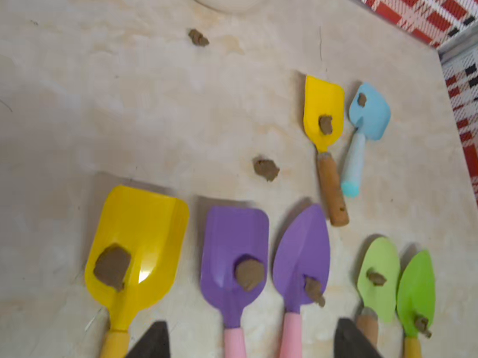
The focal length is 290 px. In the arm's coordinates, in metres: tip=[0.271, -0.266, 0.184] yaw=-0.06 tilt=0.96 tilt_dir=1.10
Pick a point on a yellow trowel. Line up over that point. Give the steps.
Yellow trowel: at (144, 219)
Spot straight below the gripper: (146, 311)
Gap right in the picture ~ -0.012 m
Gap up in the picture ~ 0.066 m
Picture right, in the arm's axes = (cos(yaw), sin(yaw)) = (cos(-0.06), sin(-0.06)) = (0.998, -0.060)
Picture up, in the arm's axes = (-sin(yaw), cos(yaw)) = (0.060, 0.998)
Move = gap right * picture right + gap up * picture up = -0.012 * (0.998, -0.060) + 0.066 * (0.060, 0.998) = (-0.008, 0.067) m
New position = tip + move = (0.271, -0.266) + (-0.008, 0.067) = (0.263, -0.199) m
Length of the move = sqrt((-0.008)**2 + 0.067**2) = 0.067 m
Already lined up (within 0.02 m)? 0.067 >= 0.02, so no
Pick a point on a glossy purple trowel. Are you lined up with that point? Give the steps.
Glossy purple trowel: at (236, 235)
Spot straight below the gripper: (146, 311)
Gap right in the picture ~ 0.075 m
Gap up in the picture ~ 0.062 m
Picture right, in the arm's axes = (cos(yaw), sin(yaw)) = (cos(-0.06), sin(-0.06)) = (0.998, -0.060)
Picture up, in the arm's axes = (-sin(yaw), cos(yaw)) = (0.060, 0.998)
Move = gap right * picture right + gap up * picture up = 0.075 * (0.998, -0.060) + 0.062 * (0.060, 0.998) = (0.079, 0.057) m
New position = tip + move = (0.271, -0.266) + (0.079, 0.057) = (0.350, -0.209) m
Length of the move = sqrt(0.079**2 + 0.057**2) = 0.097 m
Lined up (within 0.02 m)? 0.097 >= 0.02, so no
